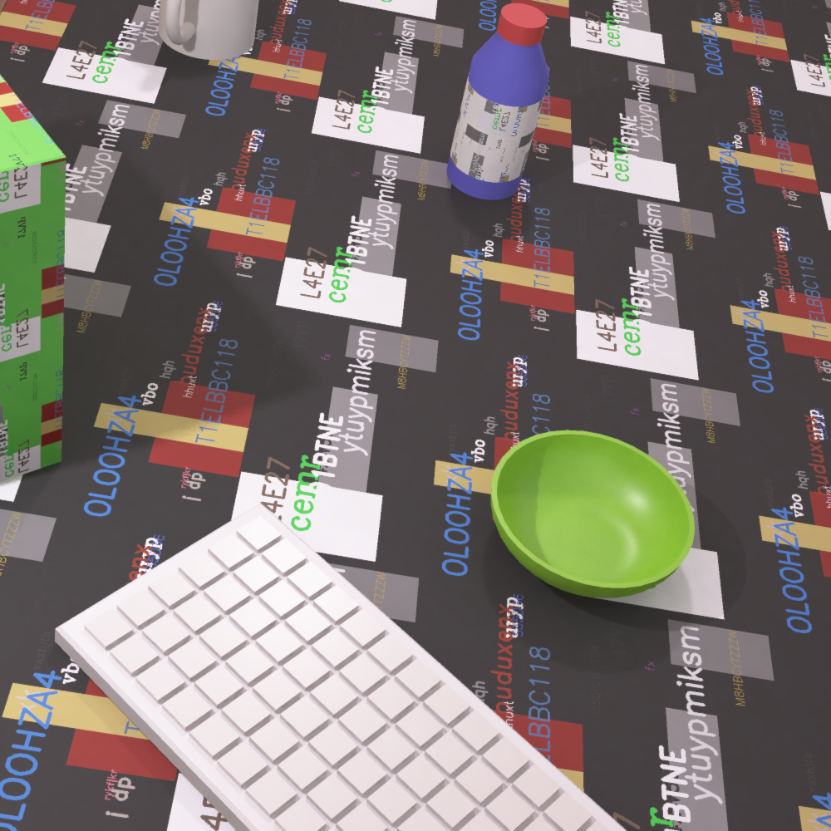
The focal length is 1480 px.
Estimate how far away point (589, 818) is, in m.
0.673
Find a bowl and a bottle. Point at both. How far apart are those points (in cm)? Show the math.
Bowl: pixel (591, 513), depth ≈ 82.4 cm
Bottle: pixel (500, 106), depth ≈ 97.2 cm
Offset in the image plane ≈ 26.0 cm
Depth offset = 97.2 − 82.4 = 14.8 cm
Distance = √(offset in the image plane² + depth offset²) = √(26.0² + 14.8²) = 29.9 cm
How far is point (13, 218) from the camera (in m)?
0.658
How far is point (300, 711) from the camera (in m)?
0.684
